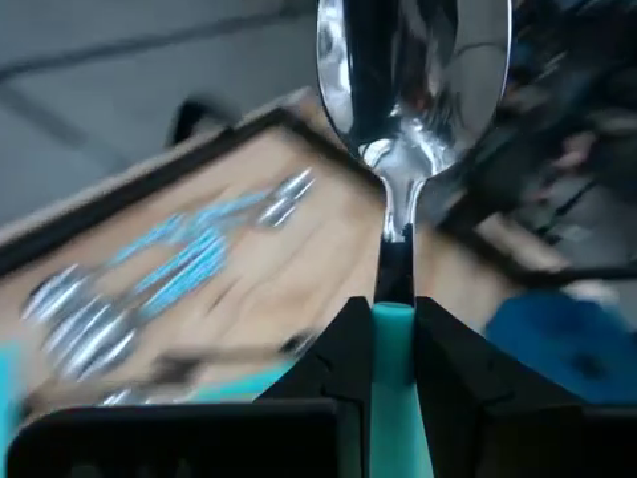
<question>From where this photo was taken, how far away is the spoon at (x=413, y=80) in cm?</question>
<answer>9.1 centimeters.</answer>
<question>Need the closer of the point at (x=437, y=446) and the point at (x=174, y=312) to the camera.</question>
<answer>The point at (x=437, y=446).</answer>
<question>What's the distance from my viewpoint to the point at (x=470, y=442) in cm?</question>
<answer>6.4 centimeters.</answer>
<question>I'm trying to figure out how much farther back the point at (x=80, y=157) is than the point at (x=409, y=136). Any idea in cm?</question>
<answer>161.5 centimeters.</answer>
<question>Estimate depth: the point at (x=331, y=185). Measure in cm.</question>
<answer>69.2 centimeters.</answer>
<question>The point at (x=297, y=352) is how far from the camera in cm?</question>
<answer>43.7 centimeters.</answer>
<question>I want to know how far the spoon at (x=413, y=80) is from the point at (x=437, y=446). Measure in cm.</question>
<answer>7.5 centimeters.</answer>
